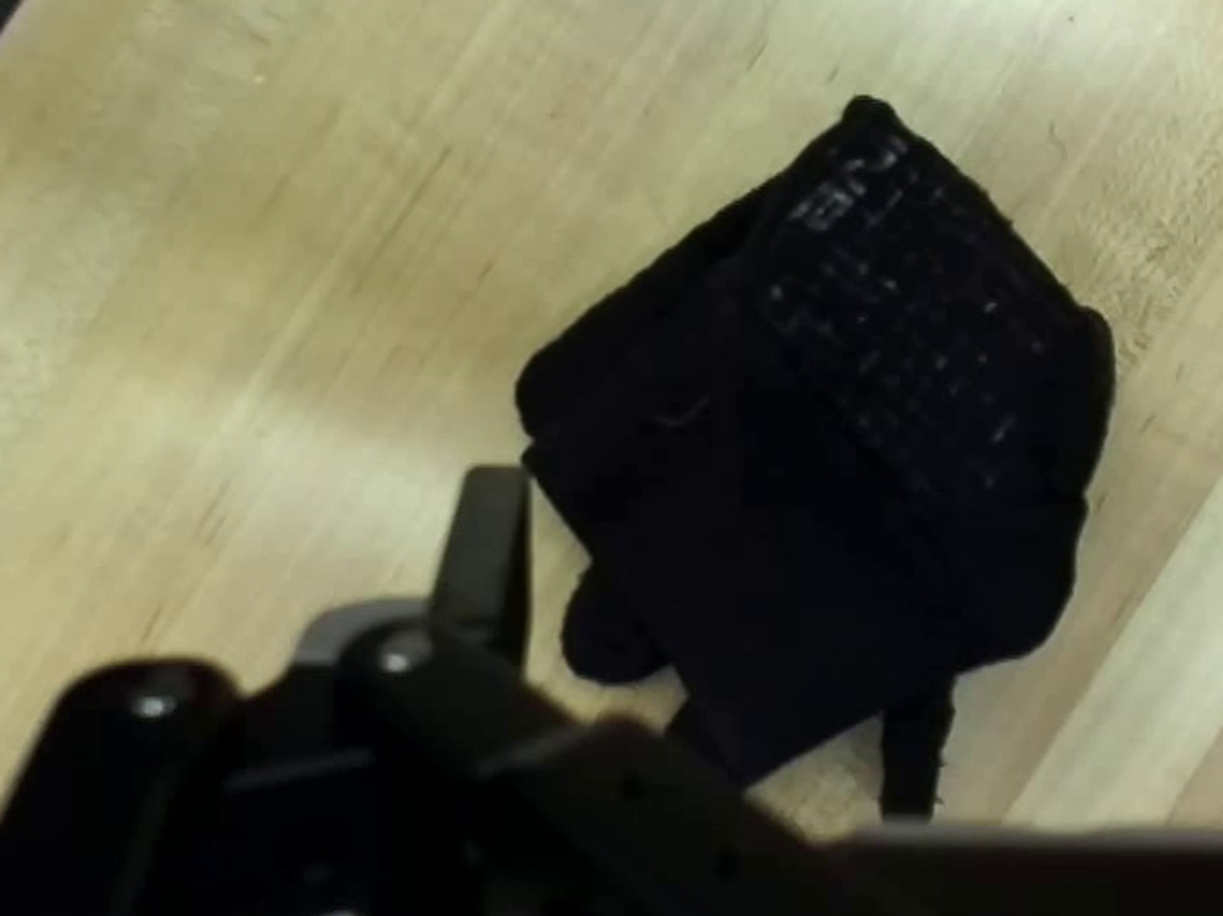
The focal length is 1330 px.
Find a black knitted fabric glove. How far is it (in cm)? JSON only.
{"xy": [819, 409], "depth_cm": 24.0}
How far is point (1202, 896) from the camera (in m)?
0.09
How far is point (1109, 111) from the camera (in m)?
0.27
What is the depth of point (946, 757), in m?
0.27
